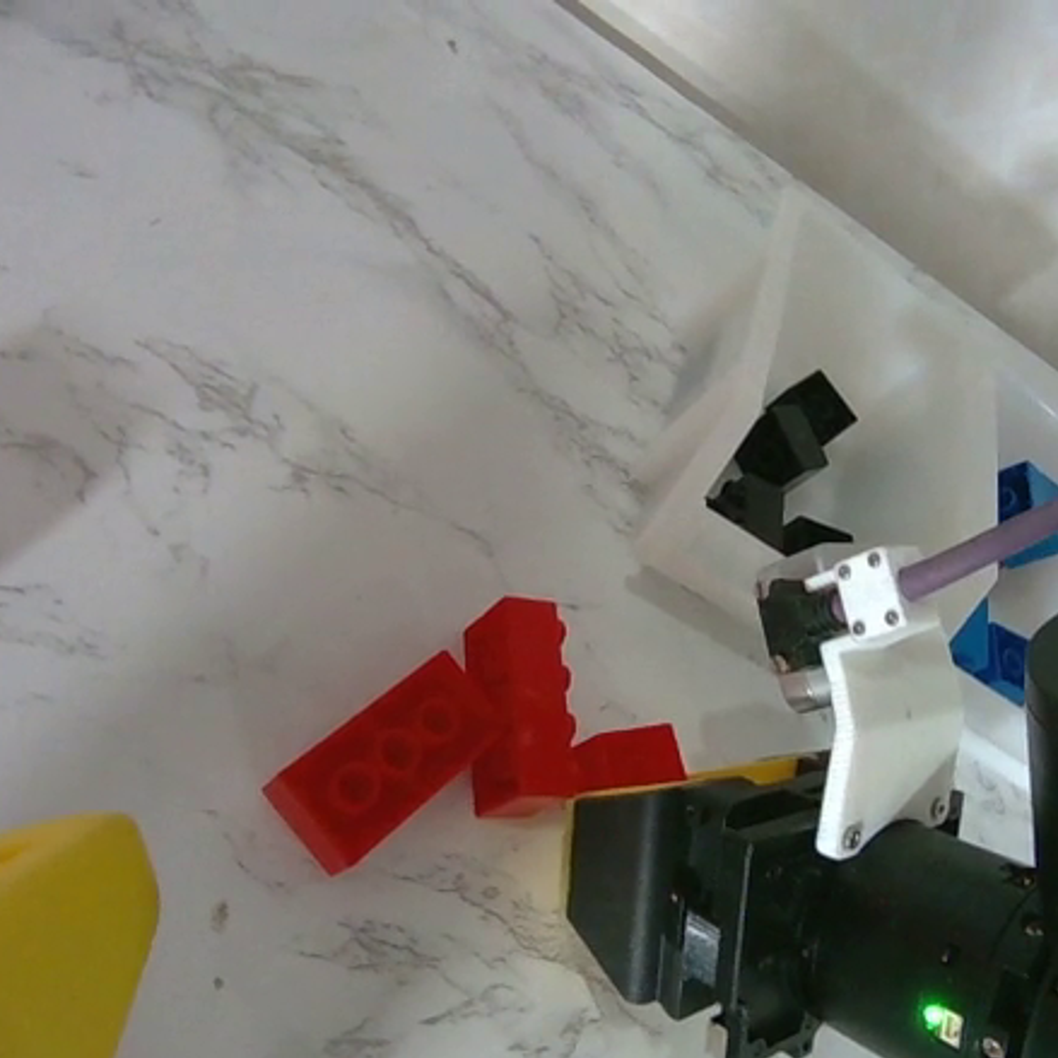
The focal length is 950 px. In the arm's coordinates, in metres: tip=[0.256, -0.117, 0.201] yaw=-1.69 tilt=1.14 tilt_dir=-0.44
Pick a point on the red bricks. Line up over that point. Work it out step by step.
Red bricks: pixel (391, 760)
Spot straight below the gripper: (192, 1001)
Error right in the picture ≈ 0.036 m
Error up in the picture ≈ 0.065 m
Picture right, in the arm's axes = (cos(yaw), sin(yaw)) = (cos(-1.69), sin(-1.69)) = (-0.119, -0.993)
Picture up, in the arm's axes = (-sin(yaw), cos(yaw)) = (0.993, -0.119)
Move = error right × picture right + error up × picture up = 0.036 × (-0.119, -0.993) + 0.065 × (0.993, -0.119) = (0.060, -0.043) m
Target = tip + move = (0.256, -0.117) + (0.060, -0.043) = (0.316, -0.160) m
Length of the move = √(0.060² + (-0.043)²) = 0.074 m
Lined up before moving (within 0.02 m)? 0.074 ≥ 0.02, so no
